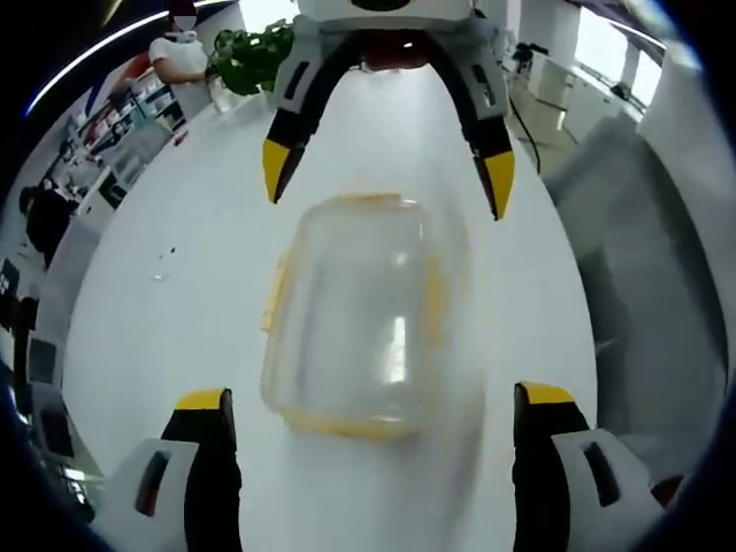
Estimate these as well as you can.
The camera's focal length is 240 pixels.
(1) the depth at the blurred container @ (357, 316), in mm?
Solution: Maybe 230 mm.
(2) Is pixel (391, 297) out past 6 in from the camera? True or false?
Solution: True.
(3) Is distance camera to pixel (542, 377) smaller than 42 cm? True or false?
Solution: True.
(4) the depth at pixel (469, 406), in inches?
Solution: Approximately 7 in.
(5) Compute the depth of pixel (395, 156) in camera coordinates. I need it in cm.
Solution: The depth is 34 cm.
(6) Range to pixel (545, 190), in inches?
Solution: Its depth is about 11 in.
